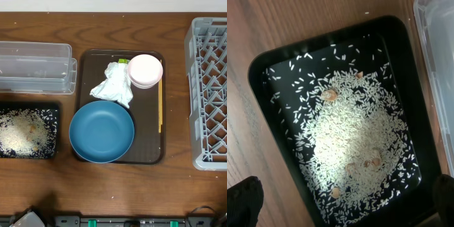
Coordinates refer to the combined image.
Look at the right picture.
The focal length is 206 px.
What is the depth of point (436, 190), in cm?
9.5
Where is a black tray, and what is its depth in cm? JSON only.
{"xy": [263, 69], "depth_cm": 23.0}
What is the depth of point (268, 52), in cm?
20.2
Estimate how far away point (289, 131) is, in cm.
25.5
